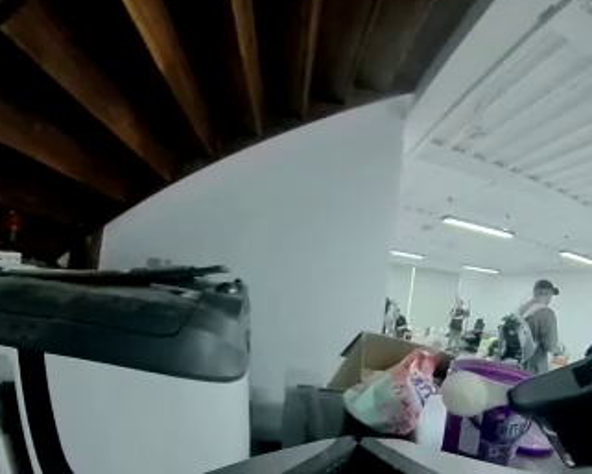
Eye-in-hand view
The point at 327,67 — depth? 1.42 m from the camera.
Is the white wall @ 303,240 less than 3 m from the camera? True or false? true
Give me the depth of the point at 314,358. That's 1.56 m.
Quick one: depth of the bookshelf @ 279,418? This photo doesn't show any bookshelf.
